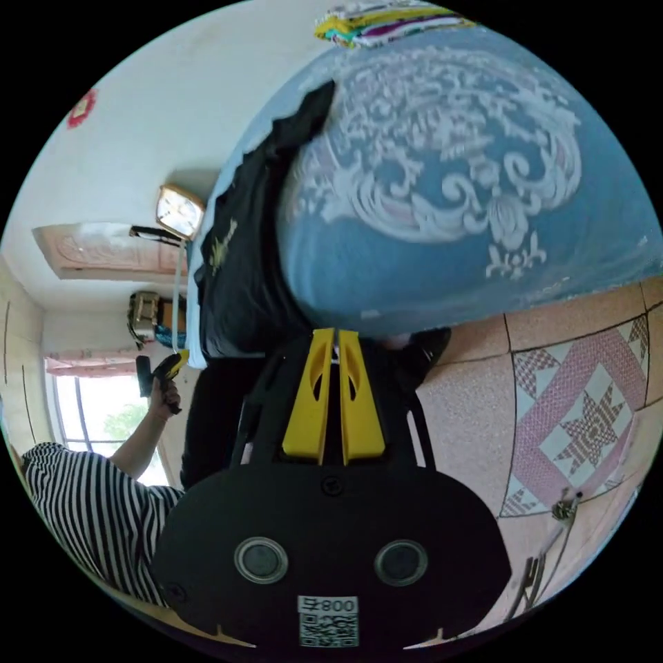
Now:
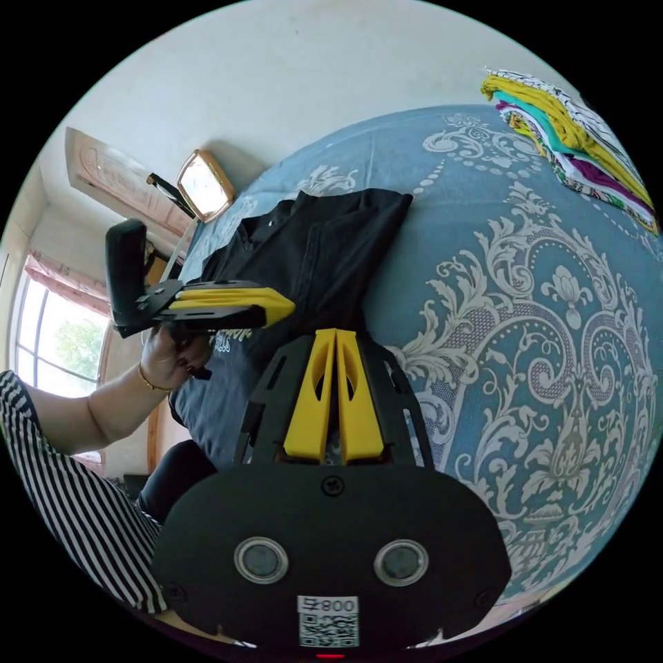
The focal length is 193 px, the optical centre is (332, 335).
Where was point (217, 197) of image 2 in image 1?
[193, 214]
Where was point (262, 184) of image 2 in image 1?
[223, 181]
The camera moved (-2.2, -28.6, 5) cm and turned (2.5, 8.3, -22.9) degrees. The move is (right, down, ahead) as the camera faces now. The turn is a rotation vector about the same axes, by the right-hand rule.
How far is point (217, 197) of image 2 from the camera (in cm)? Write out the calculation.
In image 1: (193, 214)
Lens distortion: too large to triangulate
Estimated depth: about 73.6 cm
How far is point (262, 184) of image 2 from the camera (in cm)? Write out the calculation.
In image 1: (223, 181)
Lens distortion: too large to triangulate
Estimated depth: about 57.8 cm
